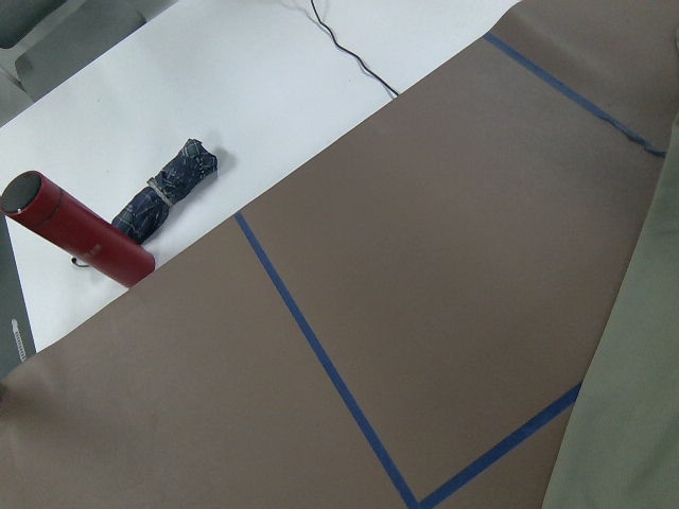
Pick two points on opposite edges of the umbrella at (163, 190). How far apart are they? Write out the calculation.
Physical size ≈ 5.7 cm
Edge pixels: (151, 178), (175, 202)
Size in the image = √((175 − 151)² + (202 − 178)²) = 34 px
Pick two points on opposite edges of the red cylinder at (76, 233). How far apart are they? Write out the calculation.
Physical size ≈ 6.3 cm
Edge pixels: (66, 250), (90, 210)
Size in the image = √((90 − 66)² + (250 − 210)²) = 47 px
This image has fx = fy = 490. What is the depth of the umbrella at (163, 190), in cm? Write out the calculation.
Distance = focal length × physical size ÷ size in the image = 490 × 5.7 ÷ 34 = 82.1 cm
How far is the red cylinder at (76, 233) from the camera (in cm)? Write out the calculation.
Distance = focal length × physical size ÷ size in the image = 490 × 6.3 ÷ 47 = 65.7 cm
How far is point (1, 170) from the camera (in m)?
1.015
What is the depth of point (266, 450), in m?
0.493
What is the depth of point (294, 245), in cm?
59.1
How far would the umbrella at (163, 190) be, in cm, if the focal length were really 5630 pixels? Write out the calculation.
Distance = focal length × physical size ÷ size in the image = 5630 × 5.7 ÷ 34 = 943.9 cm
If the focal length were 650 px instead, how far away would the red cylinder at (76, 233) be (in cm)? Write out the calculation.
Distance = focal length × physical size ÷ size in the image = 650 × 6.3 ÷ 47 = 87.1 cm
